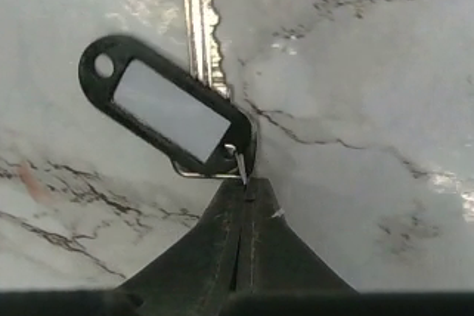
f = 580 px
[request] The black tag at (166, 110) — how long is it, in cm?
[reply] 5.3 centimetres
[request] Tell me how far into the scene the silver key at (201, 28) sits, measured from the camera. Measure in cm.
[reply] 14.5 centimetres
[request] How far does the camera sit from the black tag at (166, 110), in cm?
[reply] 15.1 centimetres
